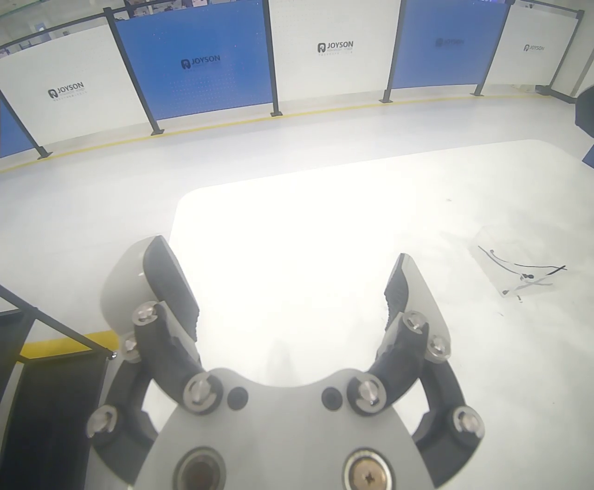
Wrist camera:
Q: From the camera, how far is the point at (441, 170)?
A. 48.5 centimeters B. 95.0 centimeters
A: A.
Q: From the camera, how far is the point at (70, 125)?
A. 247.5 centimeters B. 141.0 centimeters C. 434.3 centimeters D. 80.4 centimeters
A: A.
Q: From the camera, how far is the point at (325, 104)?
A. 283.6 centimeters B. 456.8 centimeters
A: A.
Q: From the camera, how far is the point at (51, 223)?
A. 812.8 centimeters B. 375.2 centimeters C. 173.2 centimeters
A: C.
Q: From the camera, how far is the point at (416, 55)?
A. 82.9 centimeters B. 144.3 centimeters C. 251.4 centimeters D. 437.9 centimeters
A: C.
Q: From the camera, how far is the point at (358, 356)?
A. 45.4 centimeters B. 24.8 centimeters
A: B.
